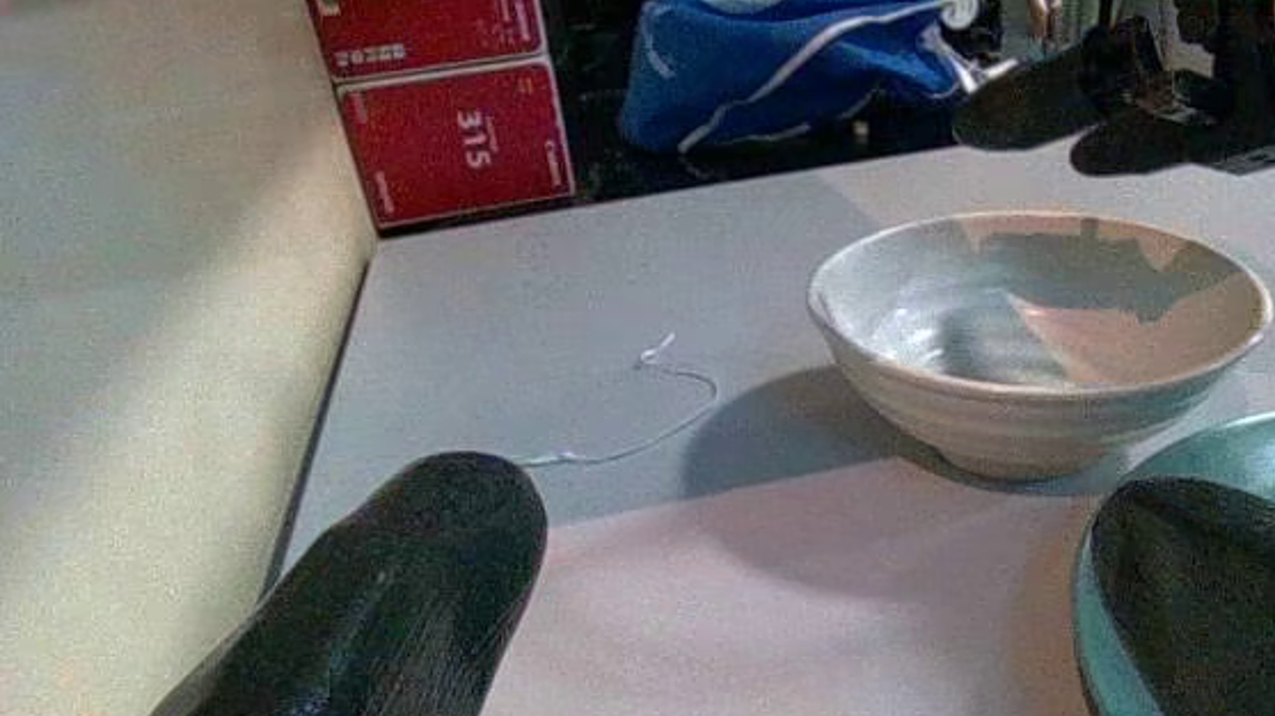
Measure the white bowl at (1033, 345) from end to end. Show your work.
Real size ≈ 13.4 cm
Edge pixels: (829, 345), (1253, 345)
Apparent size = 1253 − 829 = 424 px
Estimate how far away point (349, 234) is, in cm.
60.8
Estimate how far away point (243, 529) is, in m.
0.329
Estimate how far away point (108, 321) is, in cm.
26.8
